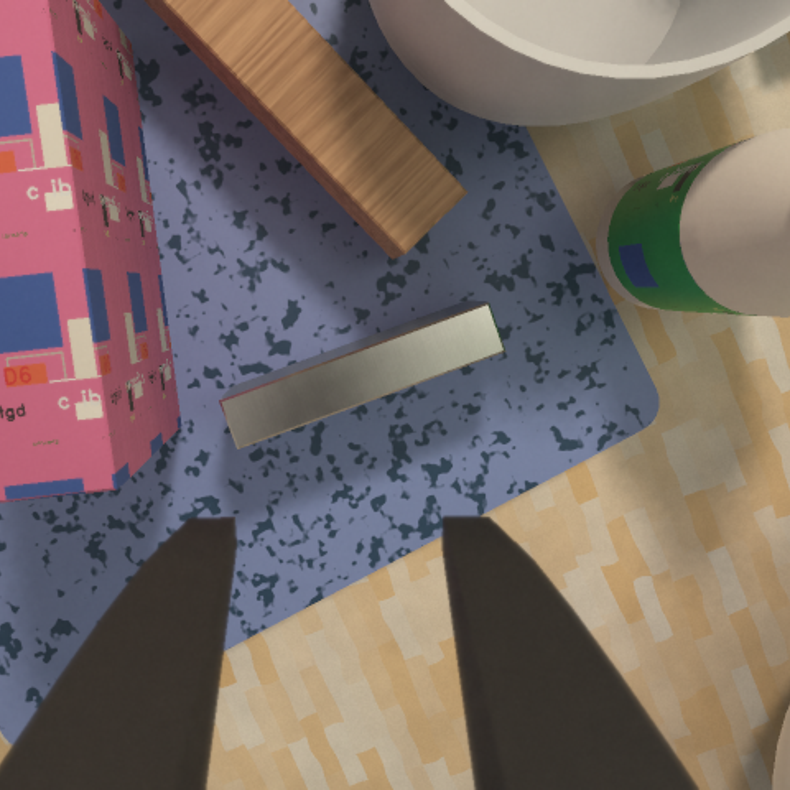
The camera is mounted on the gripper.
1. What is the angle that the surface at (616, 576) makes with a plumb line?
About 90°
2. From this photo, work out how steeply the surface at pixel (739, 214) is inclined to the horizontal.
About 64°
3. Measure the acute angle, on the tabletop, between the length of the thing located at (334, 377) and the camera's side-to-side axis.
About 20°
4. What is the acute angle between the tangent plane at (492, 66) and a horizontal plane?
About 89°
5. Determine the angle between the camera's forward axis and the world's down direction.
About 8°
